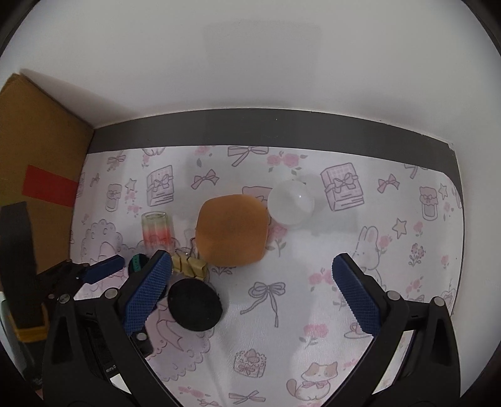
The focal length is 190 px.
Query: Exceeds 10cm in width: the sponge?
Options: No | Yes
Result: No
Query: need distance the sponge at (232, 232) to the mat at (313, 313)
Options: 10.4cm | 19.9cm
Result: 10.4cm
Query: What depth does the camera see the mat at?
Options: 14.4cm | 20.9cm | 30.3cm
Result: 14.4cm
